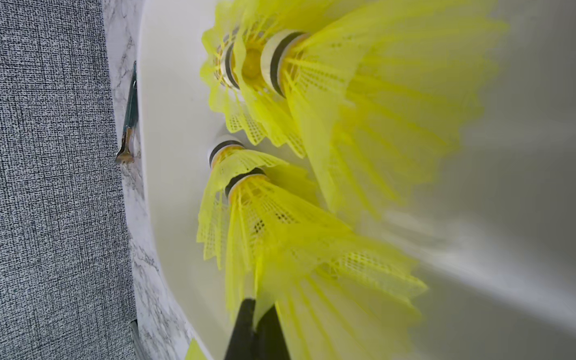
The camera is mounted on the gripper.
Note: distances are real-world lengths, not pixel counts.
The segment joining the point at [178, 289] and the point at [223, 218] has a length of 5 centimeters.
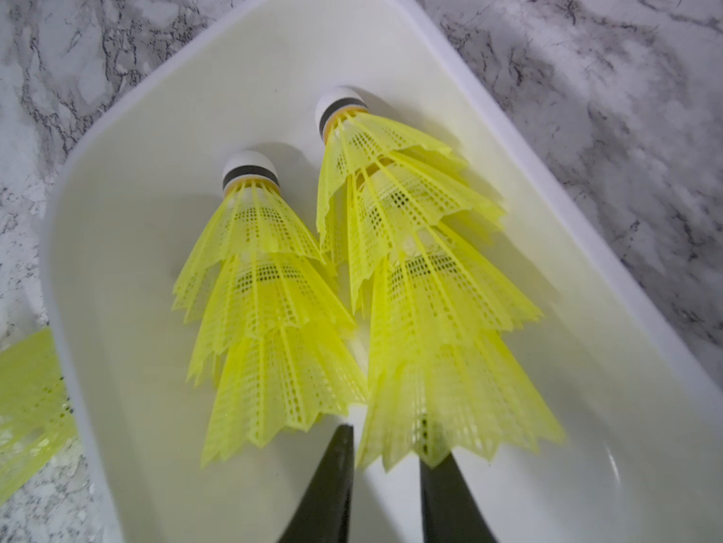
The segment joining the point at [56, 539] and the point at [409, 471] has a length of 20 centimeters.
